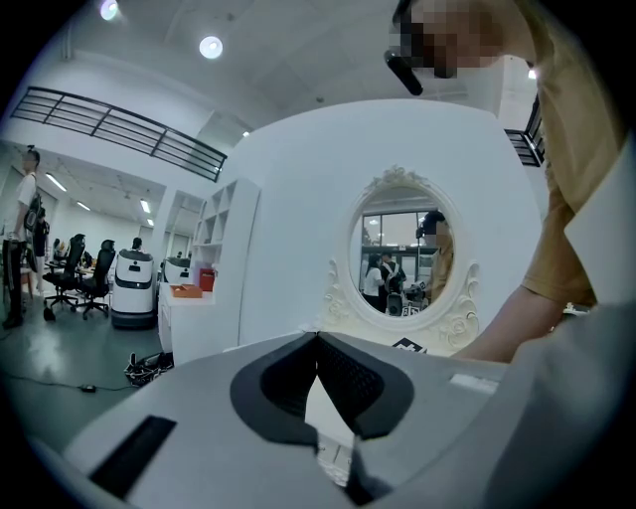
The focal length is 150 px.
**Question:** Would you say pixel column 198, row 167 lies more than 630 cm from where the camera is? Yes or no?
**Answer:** no

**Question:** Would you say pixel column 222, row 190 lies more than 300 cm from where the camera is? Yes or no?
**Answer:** no

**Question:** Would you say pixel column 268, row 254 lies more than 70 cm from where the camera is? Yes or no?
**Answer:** yes

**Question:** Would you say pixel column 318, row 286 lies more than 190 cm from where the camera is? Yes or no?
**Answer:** no

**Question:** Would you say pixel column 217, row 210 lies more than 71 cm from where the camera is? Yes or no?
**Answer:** yes

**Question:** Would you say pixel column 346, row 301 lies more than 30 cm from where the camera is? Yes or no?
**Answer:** yes

